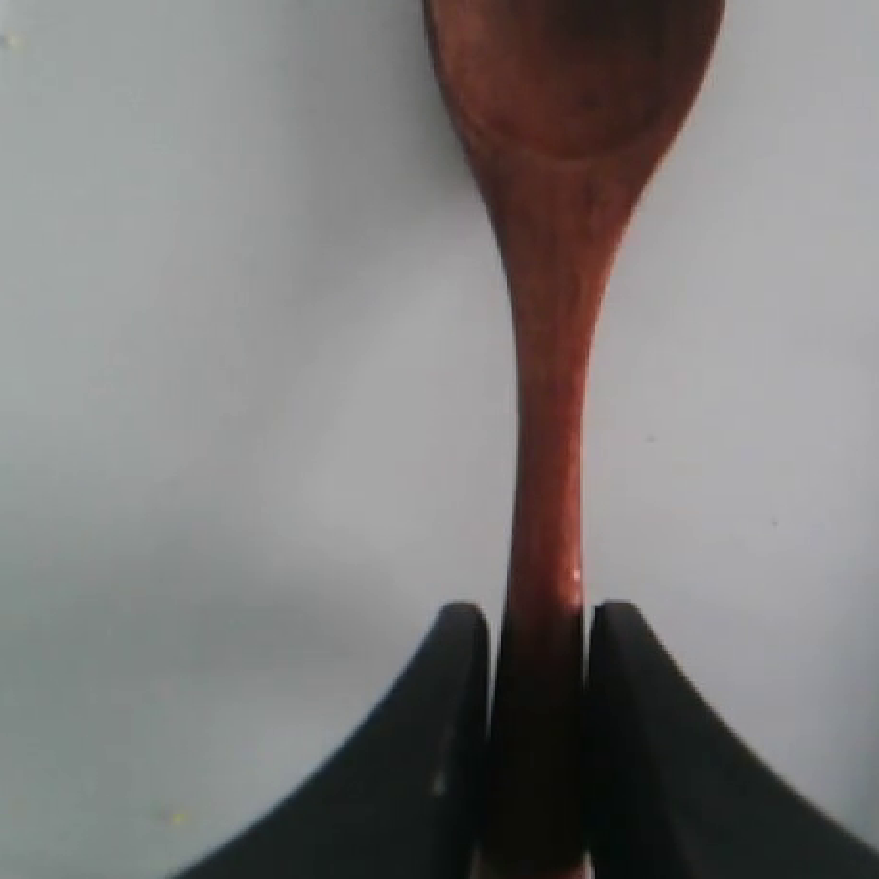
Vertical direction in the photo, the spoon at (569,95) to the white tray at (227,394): down.
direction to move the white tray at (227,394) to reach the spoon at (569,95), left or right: right
